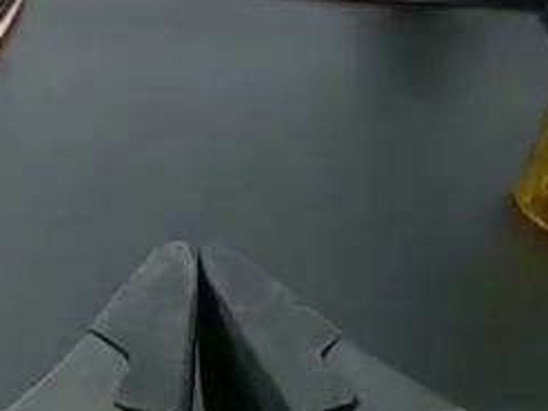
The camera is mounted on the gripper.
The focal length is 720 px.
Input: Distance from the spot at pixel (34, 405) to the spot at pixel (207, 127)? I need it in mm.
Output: Approximately 467 mm.
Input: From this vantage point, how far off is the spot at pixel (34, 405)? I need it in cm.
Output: Somewhere near 6.0 cm.
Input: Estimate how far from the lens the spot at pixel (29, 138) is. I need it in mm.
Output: Close to 502 mm.
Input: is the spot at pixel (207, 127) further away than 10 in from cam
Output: yep
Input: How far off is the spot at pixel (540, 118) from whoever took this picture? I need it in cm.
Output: Close to 54.7 cm.
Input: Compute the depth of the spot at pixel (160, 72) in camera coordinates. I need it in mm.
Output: About 565 mm.
